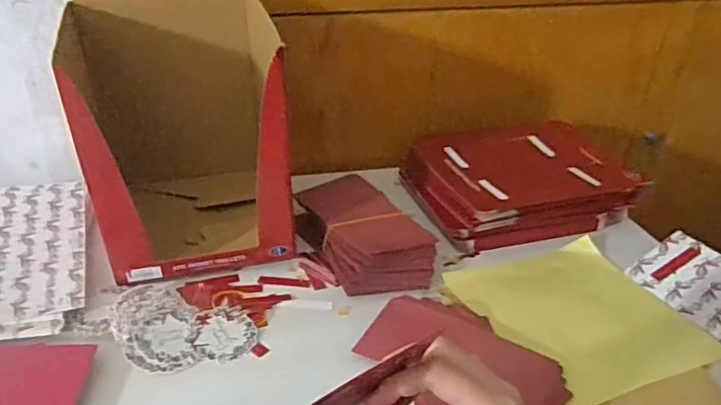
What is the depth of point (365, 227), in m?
0.691
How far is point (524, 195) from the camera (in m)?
0.781
